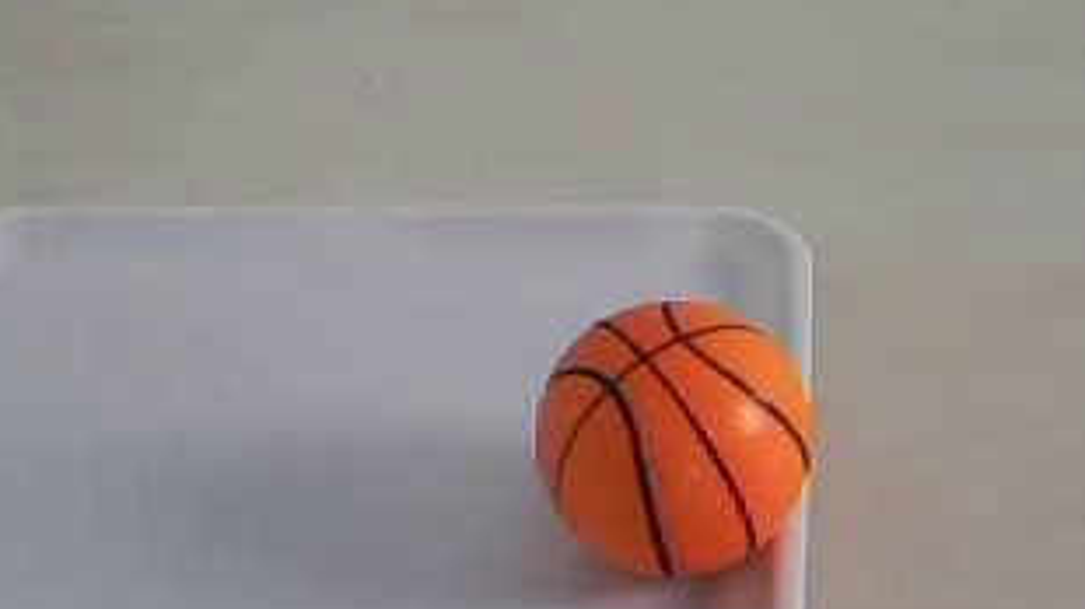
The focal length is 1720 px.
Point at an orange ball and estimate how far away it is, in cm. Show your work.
Pixel: (673, 439)
Edge pixels: (533, 439), (810, 439)
Size in pixels = 810 - 533 = 277 px
True size: about 5.9 cm
Distance = focal length * true size / size in pixels = 1720 * 5.9 / 277 = 36.6 cm
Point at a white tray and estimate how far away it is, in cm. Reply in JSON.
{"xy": [131, 481], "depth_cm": 42.6}
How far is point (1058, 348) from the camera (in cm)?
43.7
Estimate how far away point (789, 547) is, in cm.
37.9
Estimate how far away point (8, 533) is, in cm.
41.4
